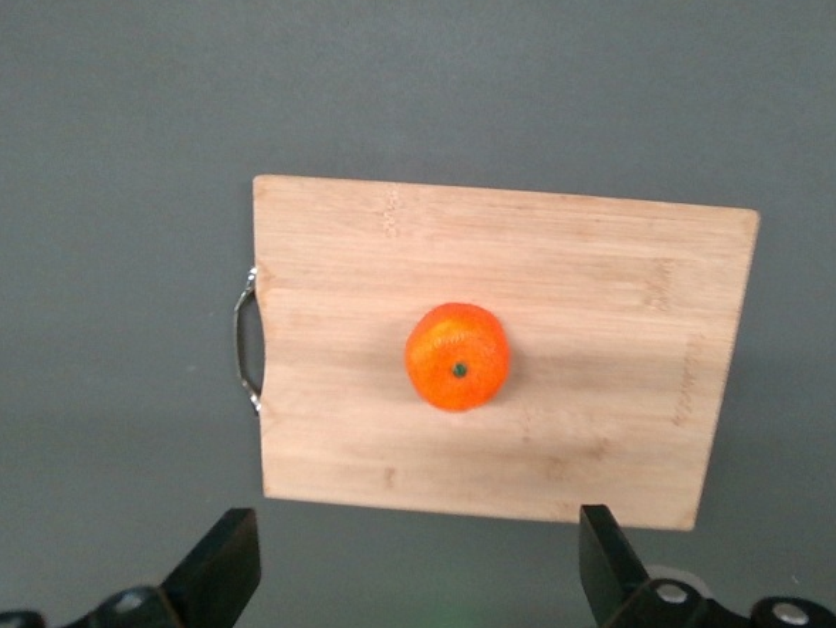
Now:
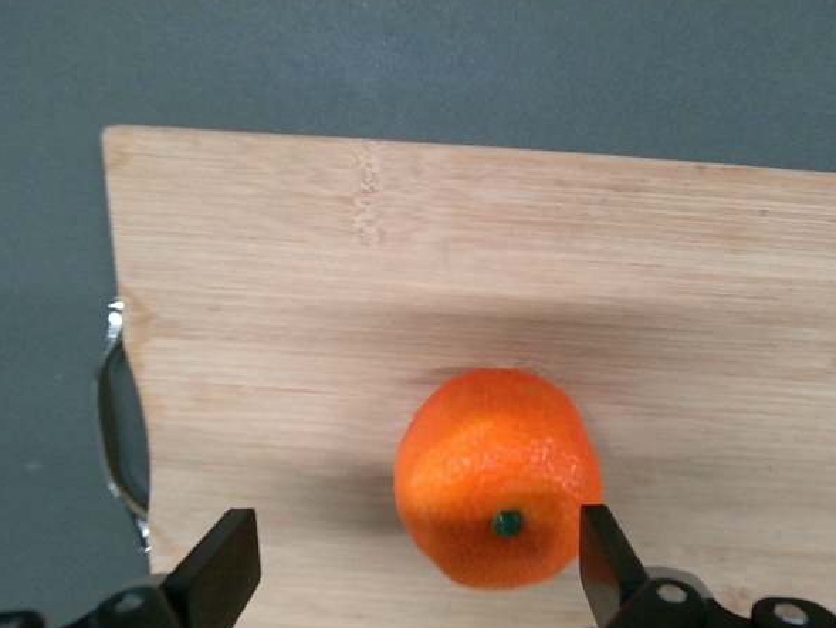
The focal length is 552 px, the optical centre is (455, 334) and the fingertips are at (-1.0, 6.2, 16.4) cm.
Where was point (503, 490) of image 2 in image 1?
[457, 352]
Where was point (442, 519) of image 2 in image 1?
[427, 367]
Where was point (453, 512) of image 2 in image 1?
[432, 363]
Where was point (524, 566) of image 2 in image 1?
[469, 393]
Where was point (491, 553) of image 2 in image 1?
[452, 385]
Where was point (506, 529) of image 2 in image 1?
[458, 372]
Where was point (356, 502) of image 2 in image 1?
[381, 383]
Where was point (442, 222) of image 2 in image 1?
[429, 225]
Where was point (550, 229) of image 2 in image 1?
[486, 229]
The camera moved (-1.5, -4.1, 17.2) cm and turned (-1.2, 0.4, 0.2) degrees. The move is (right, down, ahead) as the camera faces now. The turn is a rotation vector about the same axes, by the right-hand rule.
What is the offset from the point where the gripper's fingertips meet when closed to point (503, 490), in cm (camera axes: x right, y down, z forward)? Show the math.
In image 1: (457, 352)
Lens distortion: small
Corrected for the turn = (457, 352) rotated by (1.2, -0.4, -0.2) degrees = (453, 340)
Shift in y = 340 − 490 = -150 px
Pixels from centre = 340 − 334 = 6 px
Depth = (focal length × move down − pixels from centre × move ahead) ÷ shift = (552 × (-4.1) − 6 × 17.2) ÷ (-150) = (-2263.2 − 103.2) ÷ (-150) = -2366.4 ÷ (-150) = 15.8 cm
Right of the camera = (x − centre x) × depth ÷ focal length = (503 − 455) × 15.8 ÷ 552 = 1.4 cm
Down from the camera = (y − centre y) × depth ÷ focal length = (490 − 334) × 15.8 ÷ 552 = 4.5 cm
From the fingertips = (right, down, depth) − fingertips = (1.4, 4.5, 15.8) − (-1.0, 6.2, 16.4) = (2.4, -1.7, -0.6) cm
Would the fingertips close on that exact spot? maybe
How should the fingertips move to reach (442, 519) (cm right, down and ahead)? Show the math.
In image 1: (427, 367)
Lens distortion: small
Corrected for the turn = (427, 367) rotated by (1.2, -0.4, -0.2) degrees = (423, 356)
Shift in y = 356 − 519 = -163 px
Pixels from centre = 356 − 334 = 22 px
Depth = (focal length × move down − pixels from centre × move ahead) ÷ shift = (552 × (-4.1) − 22 × 17.2) ÷ (-163) = (-2263.2 − 378.4) ÷ (-163) = -2641.6 ÷ (-163) = 16.2 cm
Right of the camera = (x − centre x) × depth ÷ focal length = (442 − 455) × 16.2 ÷ 552 = -0.4 cm
Down from the camera = (y − centre y) × depth ÷ focal length = (519 − 334) × 16.2 ÷ 552 = 5.4 cm
From the fingertips = (right, down, depth) − fingertips = (-0.4, 5.4, 16.2) − (-1.0, 6.2, 16.4) = (0.6, -0.8, -0.2) cm
Would the fingertips close on that exact spot? yes
